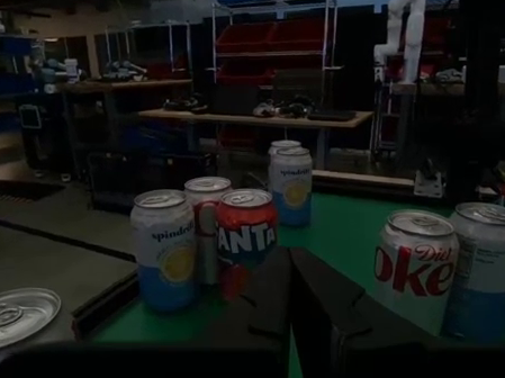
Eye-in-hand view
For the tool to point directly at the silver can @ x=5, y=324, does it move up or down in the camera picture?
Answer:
down
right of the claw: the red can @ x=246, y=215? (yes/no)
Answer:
no
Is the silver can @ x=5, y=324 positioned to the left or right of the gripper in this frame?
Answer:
left
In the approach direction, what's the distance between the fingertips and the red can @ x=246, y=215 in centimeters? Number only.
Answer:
23.8
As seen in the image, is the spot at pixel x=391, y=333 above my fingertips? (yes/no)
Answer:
no
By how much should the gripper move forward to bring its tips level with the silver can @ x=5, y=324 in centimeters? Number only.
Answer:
6.2
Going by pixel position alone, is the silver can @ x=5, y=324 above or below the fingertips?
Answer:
below
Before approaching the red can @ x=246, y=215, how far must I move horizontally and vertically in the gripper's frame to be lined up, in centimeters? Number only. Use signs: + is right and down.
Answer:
[-1.5, 8.1]
